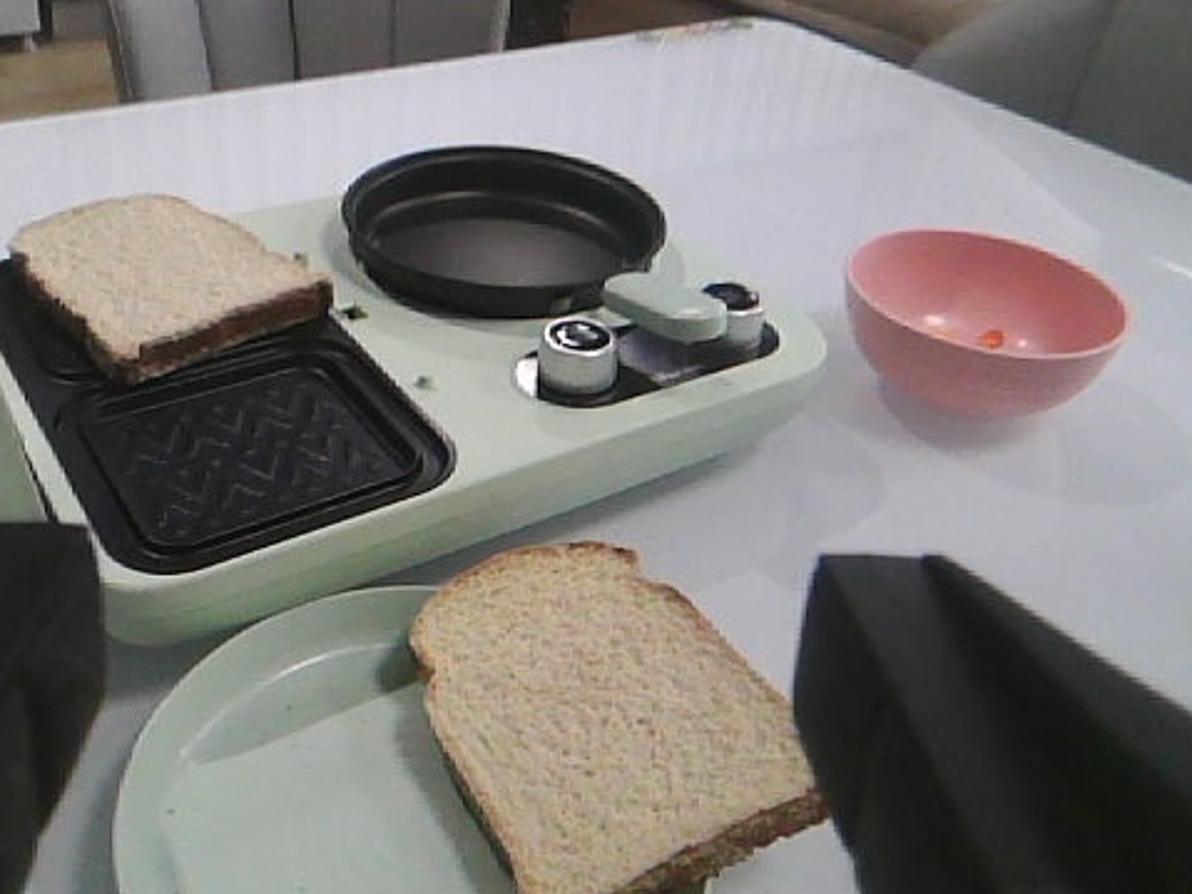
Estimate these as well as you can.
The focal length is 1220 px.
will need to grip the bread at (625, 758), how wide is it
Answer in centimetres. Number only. 10.5
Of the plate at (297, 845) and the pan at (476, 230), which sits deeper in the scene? pan
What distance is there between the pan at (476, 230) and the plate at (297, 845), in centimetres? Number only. 34.7
